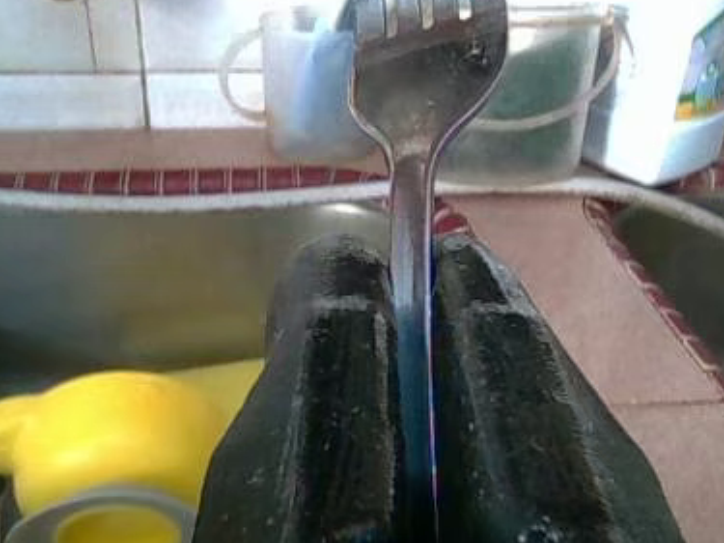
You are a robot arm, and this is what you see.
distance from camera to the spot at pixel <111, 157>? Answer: 17.9 inches
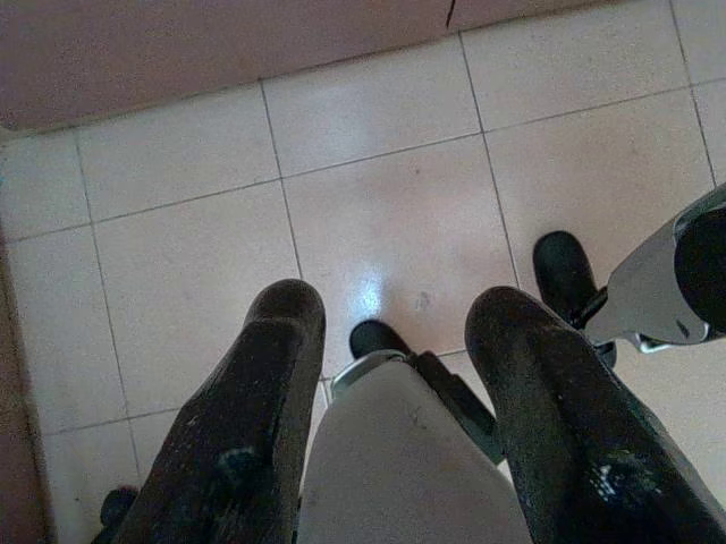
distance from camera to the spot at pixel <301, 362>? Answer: 2.8 inches
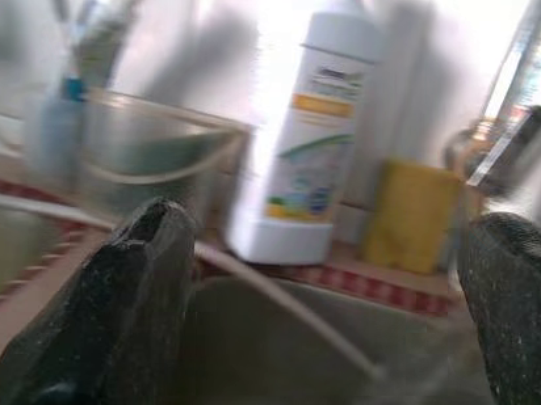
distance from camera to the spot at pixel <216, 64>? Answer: 18.1 inches
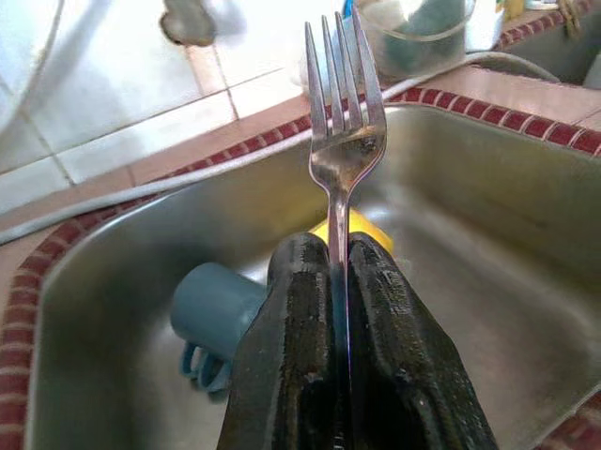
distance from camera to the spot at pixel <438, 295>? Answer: 15.0 inches
